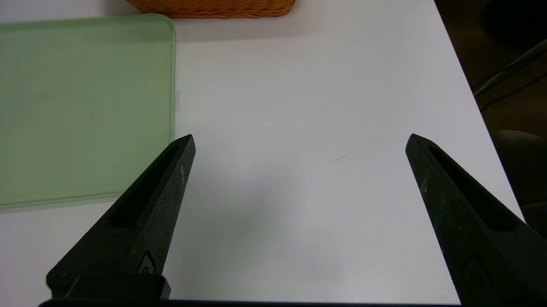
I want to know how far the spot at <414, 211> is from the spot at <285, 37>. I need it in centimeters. roughly 29.2 cm
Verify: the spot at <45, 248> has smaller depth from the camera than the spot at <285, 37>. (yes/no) yes
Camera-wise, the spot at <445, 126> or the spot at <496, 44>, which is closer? the spot at <445, 126>
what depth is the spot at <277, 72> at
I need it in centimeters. roughly 38.2 cm
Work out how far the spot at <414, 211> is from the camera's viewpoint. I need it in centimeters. roughly 31.8 cm
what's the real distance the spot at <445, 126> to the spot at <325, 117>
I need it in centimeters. roughly 15.7 cm
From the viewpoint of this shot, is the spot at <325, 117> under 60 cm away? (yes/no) yes
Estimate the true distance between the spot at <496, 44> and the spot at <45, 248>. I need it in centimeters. roughly 201.2 cm
